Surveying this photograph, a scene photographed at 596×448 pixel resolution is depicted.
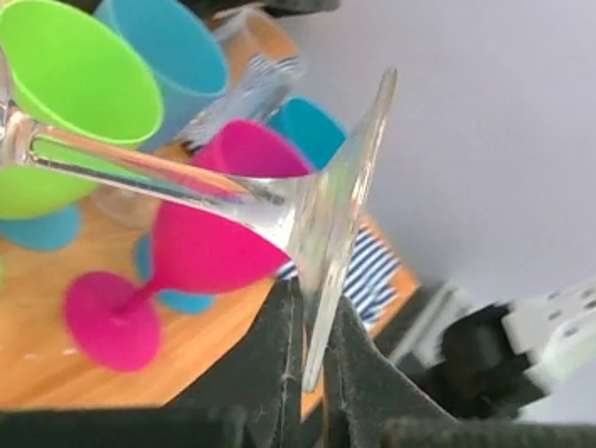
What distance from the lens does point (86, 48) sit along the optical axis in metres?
0.328

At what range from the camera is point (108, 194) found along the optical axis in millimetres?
510

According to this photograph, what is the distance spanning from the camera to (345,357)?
3.91 inches

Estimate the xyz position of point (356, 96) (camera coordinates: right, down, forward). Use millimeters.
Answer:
(78, -169, 872)

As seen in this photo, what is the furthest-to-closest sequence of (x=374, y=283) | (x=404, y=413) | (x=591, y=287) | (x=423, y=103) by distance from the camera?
(x=423, y=103)
(x=374, y=283)
(x=591, y=287)
(x=404, y=413)

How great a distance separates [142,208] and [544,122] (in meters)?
0.504

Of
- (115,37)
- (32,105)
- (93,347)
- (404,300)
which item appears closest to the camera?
(32,105)

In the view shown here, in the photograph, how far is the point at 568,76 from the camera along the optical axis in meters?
0.759

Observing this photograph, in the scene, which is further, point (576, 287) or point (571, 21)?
point (571, 21)

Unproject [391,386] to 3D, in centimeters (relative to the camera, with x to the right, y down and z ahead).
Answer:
(1.3, 2.2, 8.9)

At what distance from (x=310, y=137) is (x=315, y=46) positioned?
44.5 centimetres

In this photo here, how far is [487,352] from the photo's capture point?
0.519 m

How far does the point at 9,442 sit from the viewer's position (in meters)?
0.034

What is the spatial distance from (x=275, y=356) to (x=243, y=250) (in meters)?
0.254

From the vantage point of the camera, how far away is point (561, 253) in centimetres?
81.5

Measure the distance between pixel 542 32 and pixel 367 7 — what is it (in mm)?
219

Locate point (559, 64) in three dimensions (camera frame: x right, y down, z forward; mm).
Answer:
(308, -187, 760)

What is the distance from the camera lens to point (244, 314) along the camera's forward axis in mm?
551

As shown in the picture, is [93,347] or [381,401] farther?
[93,347]

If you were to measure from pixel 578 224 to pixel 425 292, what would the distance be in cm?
20.7

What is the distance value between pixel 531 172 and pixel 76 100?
0.615 m

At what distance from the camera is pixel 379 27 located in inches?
32.93

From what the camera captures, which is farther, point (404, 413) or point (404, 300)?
point (404, 300)
